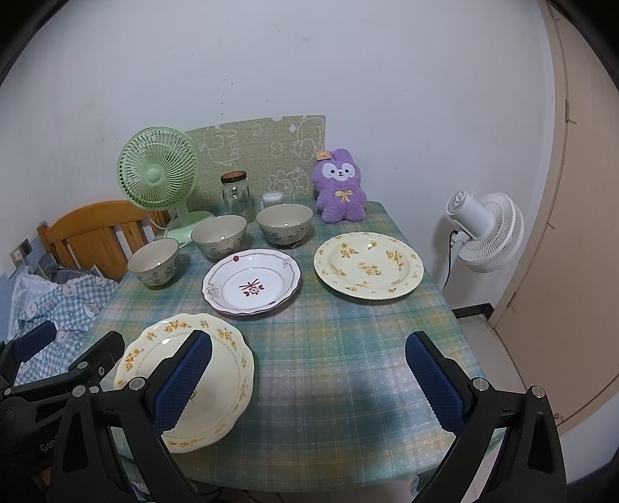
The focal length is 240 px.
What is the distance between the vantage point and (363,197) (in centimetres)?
62.7

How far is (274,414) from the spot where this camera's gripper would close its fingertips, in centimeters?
19.2

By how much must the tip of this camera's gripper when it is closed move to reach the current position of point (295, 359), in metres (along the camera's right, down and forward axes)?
(-0.018, 0.094, 0.184)

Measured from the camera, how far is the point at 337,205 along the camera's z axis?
60.8 cm

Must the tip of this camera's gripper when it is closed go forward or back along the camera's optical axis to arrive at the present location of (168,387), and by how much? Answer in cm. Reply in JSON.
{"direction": "back", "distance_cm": 6.2}

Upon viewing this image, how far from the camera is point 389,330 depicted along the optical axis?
13.54 inches

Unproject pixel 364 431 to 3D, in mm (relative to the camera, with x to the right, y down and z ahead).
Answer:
(66, 194, 224)

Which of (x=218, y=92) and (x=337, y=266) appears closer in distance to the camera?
(x=337, y=266)

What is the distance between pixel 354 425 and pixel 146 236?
935mm

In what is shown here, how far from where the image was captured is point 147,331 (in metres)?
0.30

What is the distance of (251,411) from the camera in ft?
0.82

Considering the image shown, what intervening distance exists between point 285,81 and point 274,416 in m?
0.76

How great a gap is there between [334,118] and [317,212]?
29.4cm

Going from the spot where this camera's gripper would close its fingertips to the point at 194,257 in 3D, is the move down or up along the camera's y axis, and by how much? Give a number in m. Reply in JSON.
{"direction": "up", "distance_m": 0.054}

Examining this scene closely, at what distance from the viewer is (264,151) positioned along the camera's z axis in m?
0.66

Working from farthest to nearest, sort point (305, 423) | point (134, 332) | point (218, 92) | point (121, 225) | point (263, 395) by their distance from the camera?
point (121, 225)
point (218, 92)
point (134, 332)
point (263, 395)
point (305, 423)

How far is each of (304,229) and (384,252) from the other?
0.577ft

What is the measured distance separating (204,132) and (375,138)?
526 mm

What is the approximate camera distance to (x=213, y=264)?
1.663ft

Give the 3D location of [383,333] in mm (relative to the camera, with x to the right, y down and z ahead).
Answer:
(115, 104, 340)

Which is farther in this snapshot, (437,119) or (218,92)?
(437,119)

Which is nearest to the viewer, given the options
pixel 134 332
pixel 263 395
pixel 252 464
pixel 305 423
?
pixel 252 464

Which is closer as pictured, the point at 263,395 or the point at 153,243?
the point at 263,395

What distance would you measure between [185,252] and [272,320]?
33.2 centimetres

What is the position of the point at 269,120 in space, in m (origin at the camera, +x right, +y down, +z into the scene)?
(-0.113, -0.421, 0.599)

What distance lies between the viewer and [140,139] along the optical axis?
15.18 inches

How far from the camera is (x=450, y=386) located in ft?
0.22
